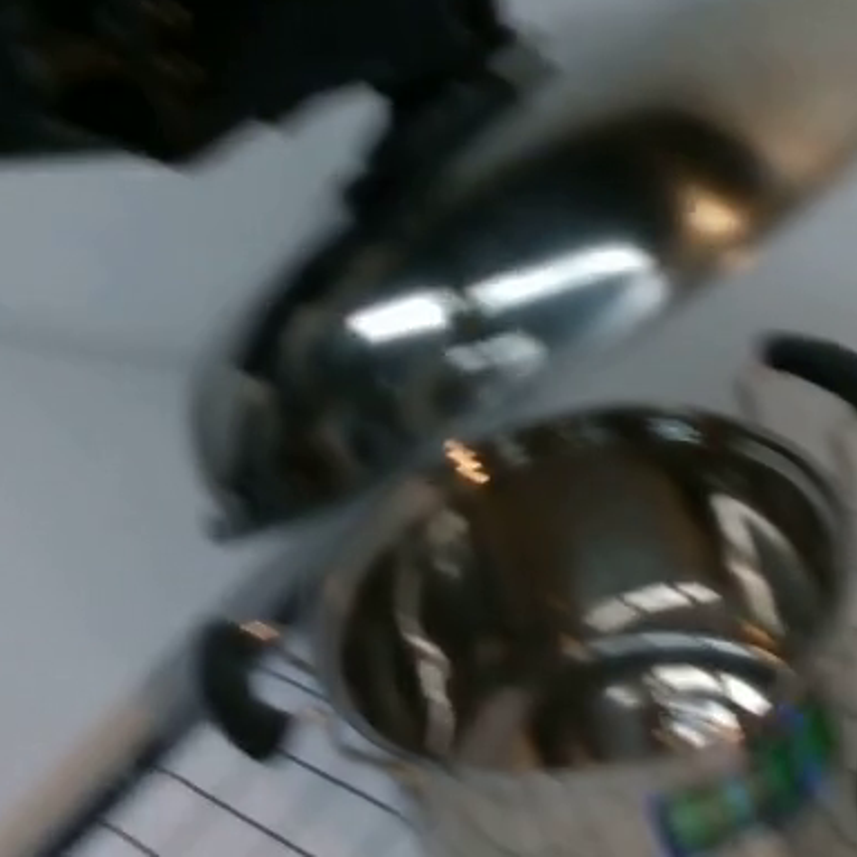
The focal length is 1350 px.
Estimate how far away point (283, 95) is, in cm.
30.1
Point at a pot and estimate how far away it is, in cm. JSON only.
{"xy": [571, 632], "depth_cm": 66.8}
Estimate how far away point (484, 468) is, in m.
0.663
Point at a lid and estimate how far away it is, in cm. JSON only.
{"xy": [672, 146], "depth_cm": 26.5}
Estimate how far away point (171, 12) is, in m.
0.291
